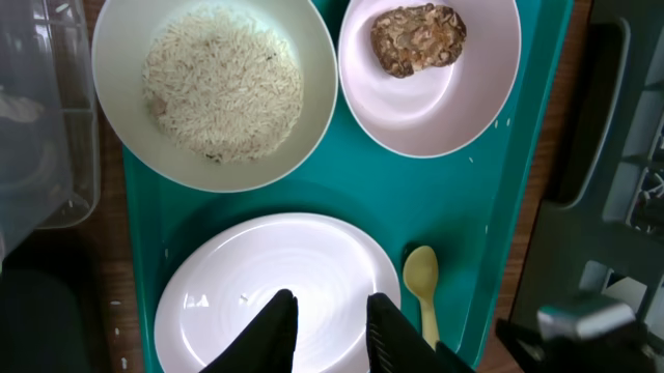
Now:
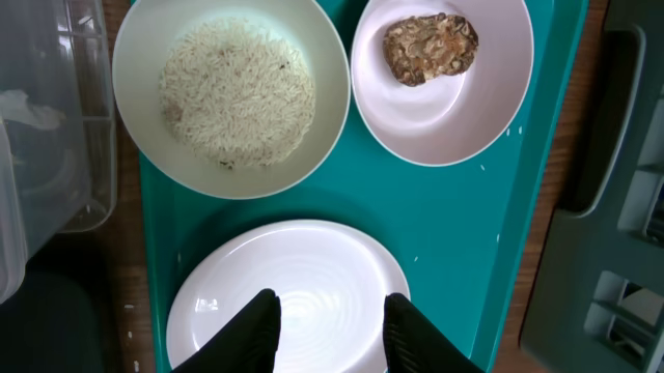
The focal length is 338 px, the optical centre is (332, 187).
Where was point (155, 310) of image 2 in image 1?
[142, 307]
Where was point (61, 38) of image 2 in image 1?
[38, 27]
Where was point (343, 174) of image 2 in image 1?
[332, 167]
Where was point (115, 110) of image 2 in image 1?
[96, 102]
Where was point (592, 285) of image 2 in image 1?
[578, 275]
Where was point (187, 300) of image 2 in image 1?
[175, 297]
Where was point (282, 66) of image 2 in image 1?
[269, 58]
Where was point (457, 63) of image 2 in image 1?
[445, 55]
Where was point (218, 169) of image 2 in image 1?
[204, 162]
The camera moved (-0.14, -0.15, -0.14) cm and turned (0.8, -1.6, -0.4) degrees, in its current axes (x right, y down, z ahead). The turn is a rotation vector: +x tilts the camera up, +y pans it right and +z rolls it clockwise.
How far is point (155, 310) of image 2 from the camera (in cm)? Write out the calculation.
Same point in image 1: (142, 307)
Lens distortion: small
Corrected for the turn = (142, 307) rotated by (-0.8, 1.6, 0.4) degrees = (152, 309)
Shift in x = 152 - 155 = -3 px, too small to triangulate
Depth: about 23.2 cm
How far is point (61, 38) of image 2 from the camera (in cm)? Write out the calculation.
Same point in image 1: (38, 27)
Lens distortion: small
Corrected for the turn = (38, 27) rotated by (-0.8, 1.6, 0.4) degrees = (57, 34)
Shift in x = 57 - 61 = -4 px, too small to triangulate
Depth: about 18.5 cm
